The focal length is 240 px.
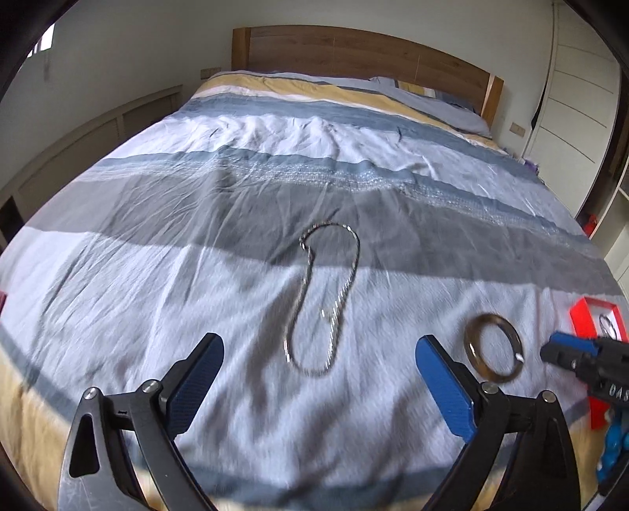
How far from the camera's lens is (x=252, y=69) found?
44.74 inches

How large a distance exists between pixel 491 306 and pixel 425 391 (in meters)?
0.136

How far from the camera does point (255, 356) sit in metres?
0.157

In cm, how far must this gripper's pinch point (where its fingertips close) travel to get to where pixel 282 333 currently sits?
5.3

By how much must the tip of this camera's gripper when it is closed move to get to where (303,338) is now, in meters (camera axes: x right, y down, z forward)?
(-0.012, 0.018, 0.044)

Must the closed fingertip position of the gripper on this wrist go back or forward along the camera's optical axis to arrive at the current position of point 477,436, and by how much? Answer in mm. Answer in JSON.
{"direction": "back", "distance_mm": 87}

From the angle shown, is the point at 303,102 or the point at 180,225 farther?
the point at 303,102

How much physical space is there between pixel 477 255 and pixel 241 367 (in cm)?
30.1

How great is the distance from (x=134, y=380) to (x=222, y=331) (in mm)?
84

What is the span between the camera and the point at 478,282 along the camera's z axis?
0.773 feet

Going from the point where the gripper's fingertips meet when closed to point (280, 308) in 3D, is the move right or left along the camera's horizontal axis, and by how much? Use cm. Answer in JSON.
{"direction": "left", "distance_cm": 3.0}

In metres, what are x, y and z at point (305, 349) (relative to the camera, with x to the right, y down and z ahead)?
(-0.010, 0.059, 0.168)

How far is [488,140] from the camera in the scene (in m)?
1.004

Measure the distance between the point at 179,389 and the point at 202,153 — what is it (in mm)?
446

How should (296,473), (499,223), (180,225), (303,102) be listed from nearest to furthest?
(296,473) < (180,225) < (499,223) < (303,102)

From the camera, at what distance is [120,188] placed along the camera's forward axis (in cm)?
28.7

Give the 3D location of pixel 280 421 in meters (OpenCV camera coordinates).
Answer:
(-0.025, 0.097, 0.129)

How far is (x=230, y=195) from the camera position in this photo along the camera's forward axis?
28.4 cm

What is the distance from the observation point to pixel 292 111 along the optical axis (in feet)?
2.256

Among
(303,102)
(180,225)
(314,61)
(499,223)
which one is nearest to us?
(180,225)

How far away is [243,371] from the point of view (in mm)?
148

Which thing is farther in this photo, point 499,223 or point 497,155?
point 497,155

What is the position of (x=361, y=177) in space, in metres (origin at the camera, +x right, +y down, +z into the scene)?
(0.067, -0.143, 0.365)

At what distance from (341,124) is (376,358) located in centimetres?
68.2

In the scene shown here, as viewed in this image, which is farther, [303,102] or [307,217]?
[303,102]

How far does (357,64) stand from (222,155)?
1357 mm

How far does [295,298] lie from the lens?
198 mm
